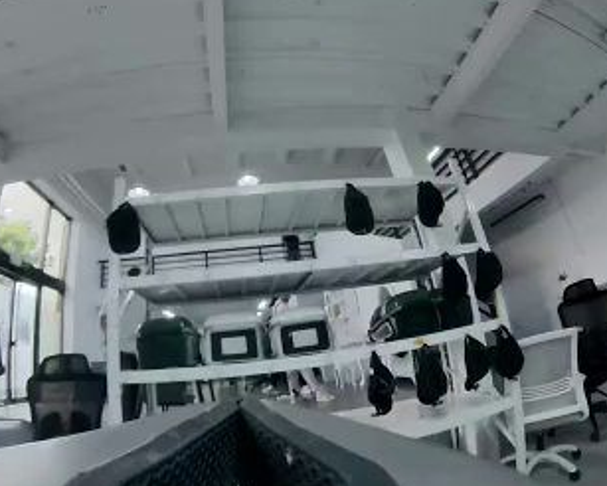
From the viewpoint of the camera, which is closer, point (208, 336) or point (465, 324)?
point (208, 336)

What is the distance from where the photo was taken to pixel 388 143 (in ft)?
8.42

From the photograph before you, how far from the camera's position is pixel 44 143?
1.87 metres

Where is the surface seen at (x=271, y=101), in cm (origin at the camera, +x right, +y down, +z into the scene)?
(-22.6, -115.4, 231.1)

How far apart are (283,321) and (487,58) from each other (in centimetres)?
239.0

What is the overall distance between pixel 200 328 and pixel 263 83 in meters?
1.81

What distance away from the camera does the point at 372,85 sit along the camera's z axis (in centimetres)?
235.5

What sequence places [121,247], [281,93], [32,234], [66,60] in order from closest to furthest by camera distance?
[121,247] < [66,60] < [281,93] < [32,234]

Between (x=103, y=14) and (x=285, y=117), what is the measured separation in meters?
1.52

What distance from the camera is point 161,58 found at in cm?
164.9

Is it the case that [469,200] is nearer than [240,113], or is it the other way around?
[469,200]

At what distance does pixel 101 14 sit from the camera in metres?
1.23

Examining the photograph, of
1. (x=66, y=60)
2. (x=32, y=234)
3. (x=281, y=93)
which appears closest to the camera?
(x=66, y=60)

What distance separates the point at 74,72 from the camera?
1489 millimetres

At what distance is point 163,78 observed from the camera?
179.9 centimetres

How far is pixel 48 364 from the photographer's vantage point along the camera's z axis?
1.35 m

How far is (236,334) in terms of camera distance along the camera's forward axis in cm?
136.7

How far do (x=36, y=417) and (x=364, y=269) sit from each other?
2144 mm

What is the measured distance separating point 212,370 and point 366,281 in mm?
1239

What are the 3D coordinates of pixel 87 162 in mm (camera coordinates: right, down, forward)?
(-1667, -665, 1924)

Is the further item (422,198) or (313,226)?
(313,226)

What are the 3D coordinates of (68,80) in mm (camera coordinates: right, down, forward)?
(-1565, -1180, 1520)

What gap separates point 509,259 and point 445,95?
3984 mm
